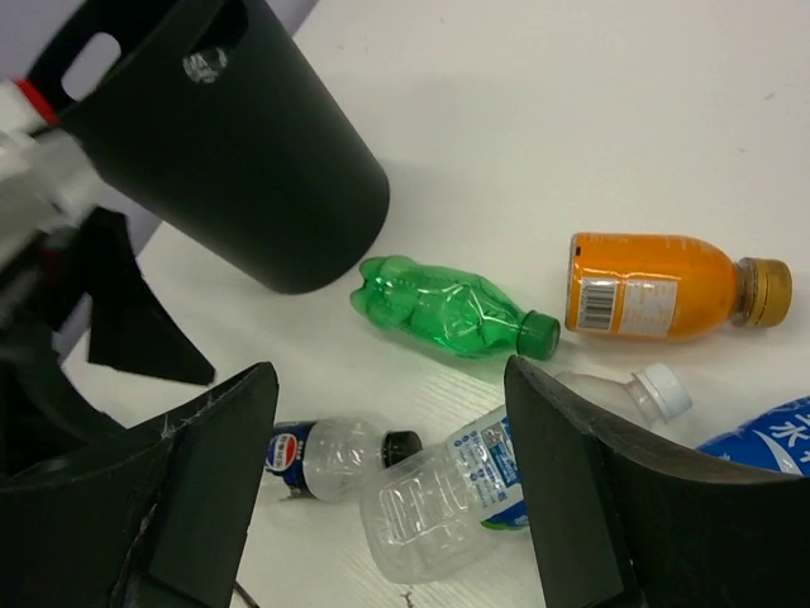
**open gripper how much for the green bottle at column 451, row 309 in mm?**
approx. 56mm

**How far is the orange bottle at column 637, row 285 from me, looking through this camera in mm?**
approx. 280mm

